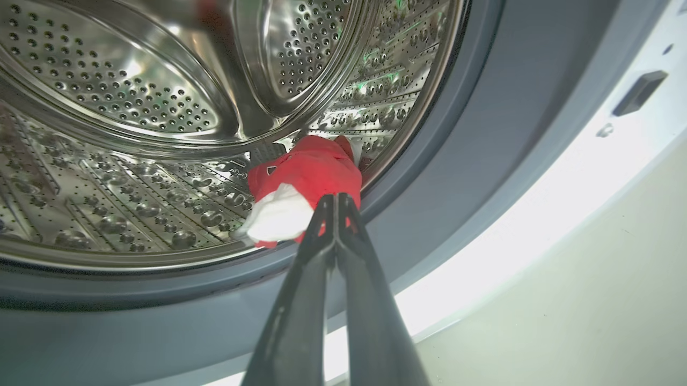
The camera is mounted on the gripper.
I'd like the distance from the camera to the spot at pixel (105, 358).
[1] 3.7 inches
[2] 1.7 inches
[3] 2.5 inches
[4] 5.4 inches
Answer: 4
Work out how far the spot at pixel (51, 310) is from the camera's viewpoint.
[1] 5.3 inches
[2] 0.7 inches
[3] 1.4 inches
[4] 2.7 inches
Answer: 1
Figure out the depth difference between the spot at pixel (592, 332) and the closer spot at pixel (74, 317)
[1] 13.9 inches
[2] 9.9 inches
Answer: 1
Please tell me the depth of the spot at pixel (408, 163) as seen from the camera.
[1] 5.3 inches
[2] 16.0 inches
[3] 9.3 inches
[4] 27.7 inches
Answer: 3
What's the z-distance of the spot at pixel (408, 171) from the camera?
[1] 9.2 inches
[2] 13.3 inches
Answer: 1
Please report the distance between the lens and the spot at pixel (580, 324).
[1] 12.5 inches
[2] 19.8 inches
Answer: 2
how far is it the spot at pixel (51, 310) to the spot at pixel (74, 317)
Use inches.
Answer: 0.5 inches
